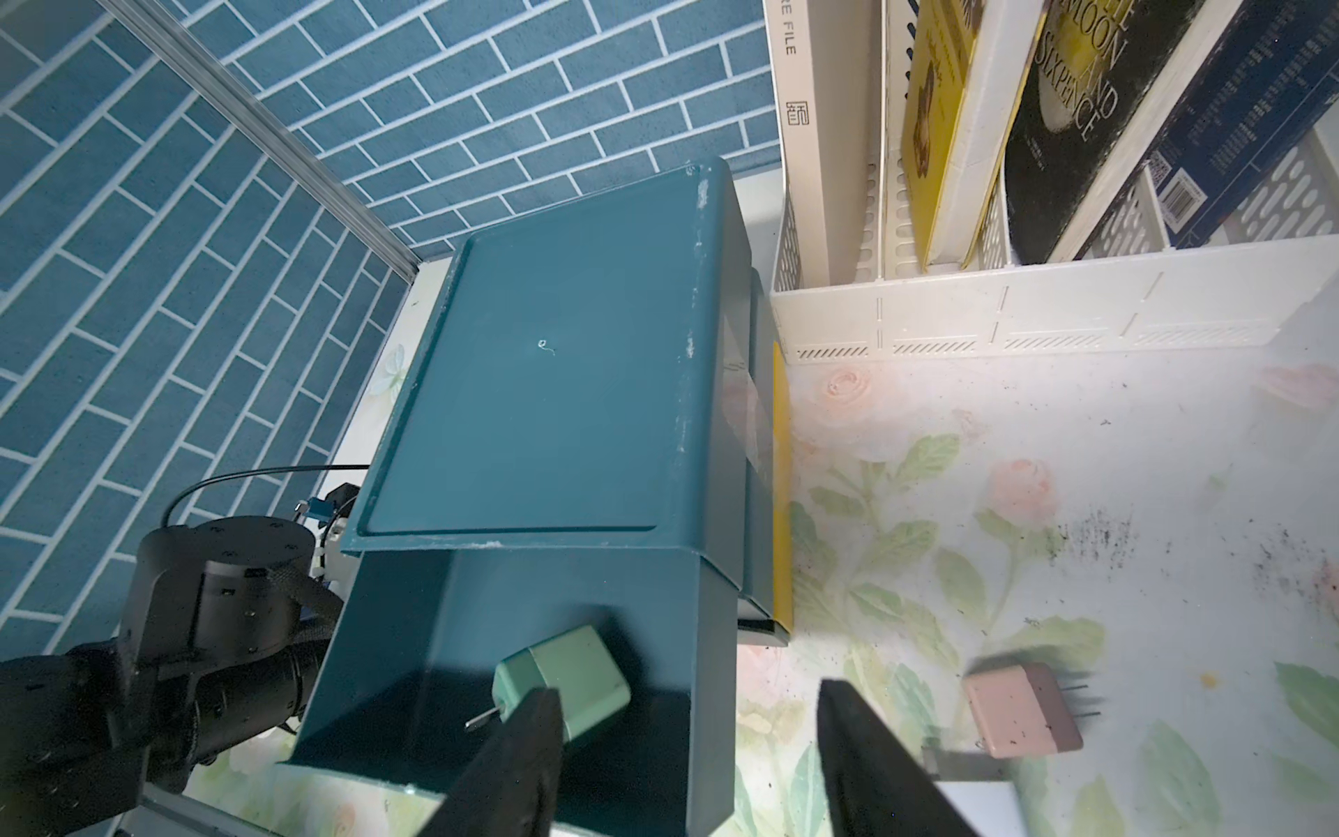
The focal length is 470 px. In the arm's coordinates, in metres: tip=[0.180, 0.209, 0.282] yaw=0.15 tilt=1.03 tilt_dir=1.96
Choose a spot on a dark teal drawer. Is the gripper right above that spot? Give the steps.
Dark teal drawer: pixel (552, 392)
Spot straight below the gripper: (830, 716)
Offset right in the picture ≈ -0.084 m
Offset up in the picture ≈ 0.124 m
Picture right, in the arm's axes = (cos(yaw), sin(yaw)) = (cos(0.15), sin(0.15)) = (0.989, 0.149)
Picture up, in the arm's axes = (-sin(yaw), cos(yaw)) = (-0.149, 0.989)
Move = offset right × picture right + offset up × picture up = -0.084 × (0.989, 0.149) + 0.124 × (-0.149, 0.989) = (-0.102, 0.110) m
Goal = tip + move = (0.180, 0.209) + (-0.102, 0.110) = (0.078, 0.319) m
Distance to move = √((-0.102)² + 0.110²) = 0.150 m
Lined up (within 0.02 m)? 0.150 ≥ 0.02, so no
